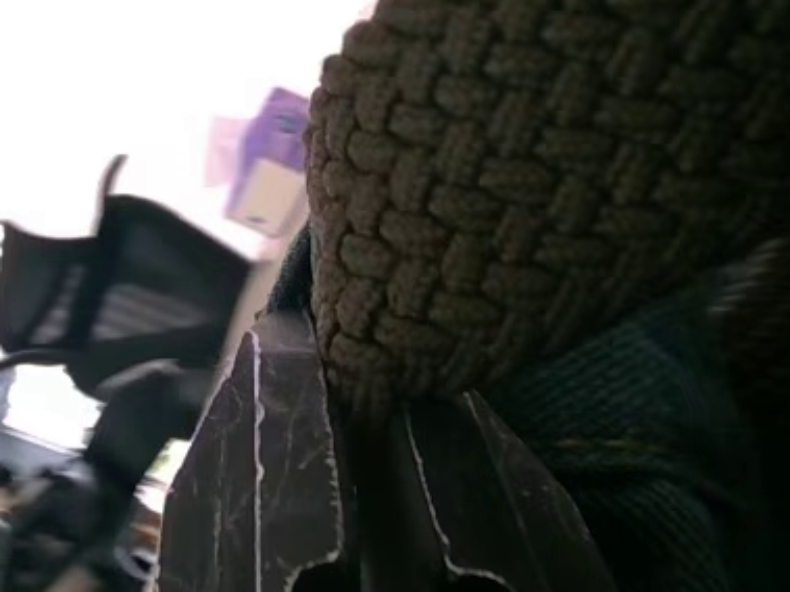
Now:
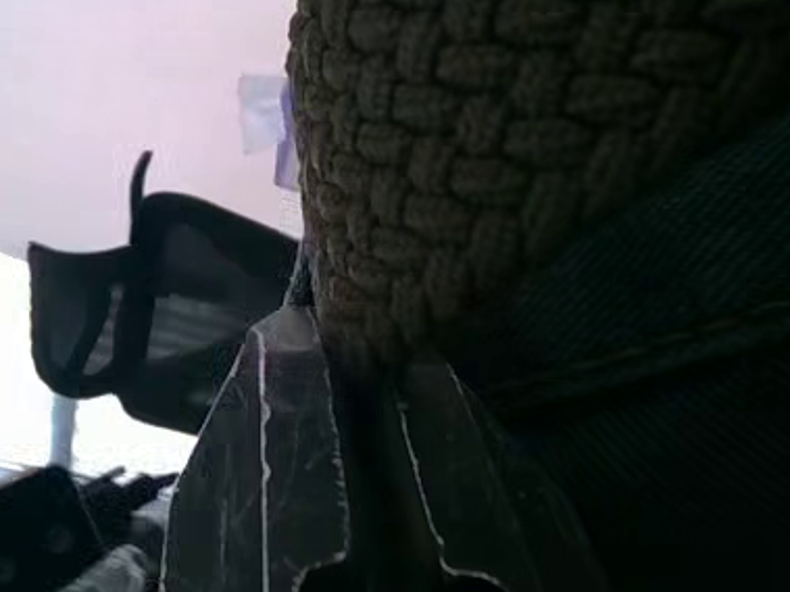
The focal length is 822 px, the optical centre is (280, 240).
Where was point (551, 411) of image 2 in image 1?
hidden
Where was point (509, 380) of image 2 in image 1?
hidden
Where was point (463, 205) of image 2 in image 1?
on the gripper
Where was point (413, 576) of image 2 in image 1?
on the gripper
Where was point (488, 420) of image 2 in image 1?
on the gripper
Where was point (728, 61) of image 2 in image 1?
on the gripper
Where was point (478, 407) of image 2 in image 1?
on the gripper
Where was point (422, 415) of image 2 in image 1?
on the gripper
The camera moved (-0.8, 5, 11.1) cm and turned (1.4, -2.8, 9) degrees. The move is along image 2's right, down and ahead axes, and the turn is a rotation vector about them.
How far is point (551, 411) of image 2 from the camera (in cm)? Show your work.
In image 1: hidden, so can't triangulate
Depth: about 10.5 cm
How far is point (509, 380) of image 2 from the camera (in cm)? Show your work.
In image 1: hidden, so can't triangulate
Depth: about 10.6 cm
